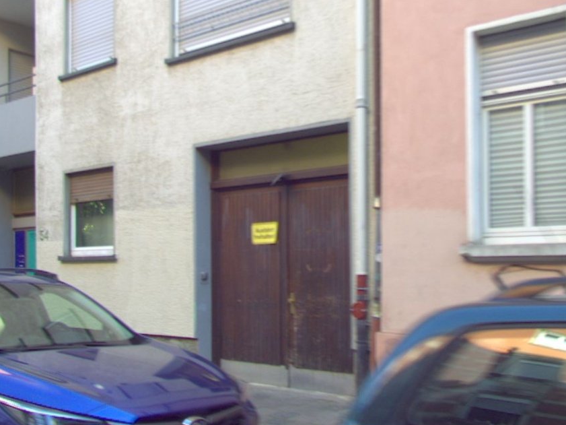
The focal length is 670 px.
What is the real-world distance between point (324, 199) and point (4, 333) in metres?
3.78

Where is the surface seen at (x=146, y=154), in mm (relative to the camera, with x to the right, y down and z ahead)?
(-1874, -761, 9247)

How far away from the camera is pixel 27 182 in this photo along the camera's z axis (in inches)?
502

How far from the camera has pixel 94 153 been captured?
32.7 feet

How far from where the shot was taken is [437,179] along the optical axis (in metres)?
6.31

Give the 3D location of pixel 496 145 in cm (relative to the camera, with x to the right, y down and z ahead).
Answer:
(197, -60, 626)

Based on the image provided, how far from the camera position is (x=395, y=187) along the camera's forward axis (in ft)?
21.7

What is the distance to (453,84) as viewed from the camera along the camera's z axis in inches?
248

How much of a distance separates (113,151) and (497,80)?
18.5ft

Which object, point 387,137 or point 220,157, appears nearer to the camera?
point 387,137

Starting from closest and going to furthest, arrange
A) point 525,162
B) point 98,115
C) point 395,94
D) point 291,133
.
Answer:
1. point 525,162
2. point 395,94
3. point 291,133
4. point 98,115

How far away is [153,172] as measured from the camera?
914 cm

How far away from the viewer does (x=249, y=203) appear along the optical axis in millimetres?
8442

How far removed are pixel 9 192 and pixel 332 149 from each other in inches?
308

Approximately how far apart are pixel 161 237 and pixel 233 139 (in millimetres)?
1635

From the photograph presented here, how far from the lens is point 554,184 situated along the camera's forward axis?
592cm

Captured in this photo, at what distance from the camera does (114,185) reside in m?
9.81

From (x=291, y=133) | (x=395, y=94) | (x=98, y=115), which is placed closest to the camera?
(x=395, y=94)

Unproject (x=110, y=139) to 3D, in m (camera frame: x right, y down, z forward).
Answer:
(-2.50, -1.02, 9.73)

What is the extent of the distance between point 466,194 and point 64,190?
6649 millimetres

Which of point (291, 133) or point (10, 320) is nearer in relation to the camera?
point (10, 320)

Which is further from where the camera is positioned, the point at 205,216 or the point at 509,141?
the point at 205,216

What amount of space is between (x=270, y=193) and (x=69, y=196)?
385 cm
